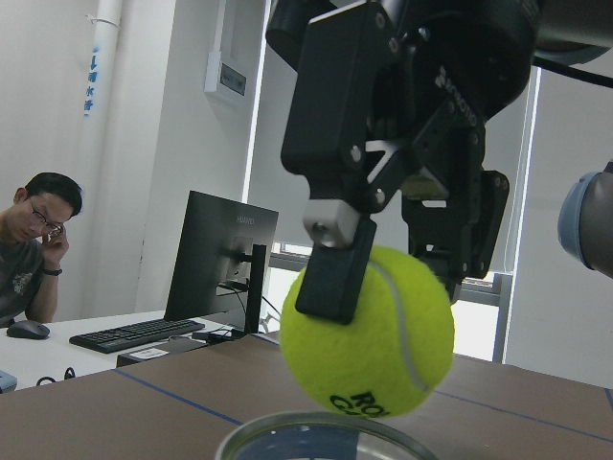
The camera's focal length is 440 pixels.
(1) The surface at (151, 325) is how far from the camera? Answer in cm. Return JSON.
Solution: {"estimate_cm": 143.9}
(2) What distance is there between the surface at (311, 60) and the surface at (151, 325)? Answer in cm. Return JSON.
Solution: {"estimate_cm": 142.2}
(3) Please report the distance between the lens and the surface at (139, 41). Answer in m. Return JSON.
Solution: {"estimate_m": 2.438}
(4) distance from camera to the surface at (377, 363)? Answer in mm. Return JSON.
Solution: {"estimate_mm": 158}
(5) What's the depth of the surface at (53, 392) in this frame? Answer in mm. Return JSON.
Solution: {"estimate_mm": 656}
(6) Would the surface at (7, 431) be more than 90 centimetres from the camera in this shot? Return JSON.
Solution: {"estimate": false}
